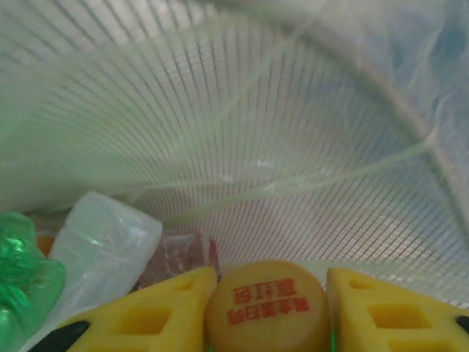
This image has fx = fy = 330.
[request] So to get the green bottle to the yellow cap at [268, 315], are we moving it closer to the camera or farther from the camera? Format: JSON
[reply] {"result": "closer"}
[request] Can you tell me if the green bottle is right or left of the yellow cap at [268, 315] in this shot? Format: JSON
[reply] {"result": "left"}
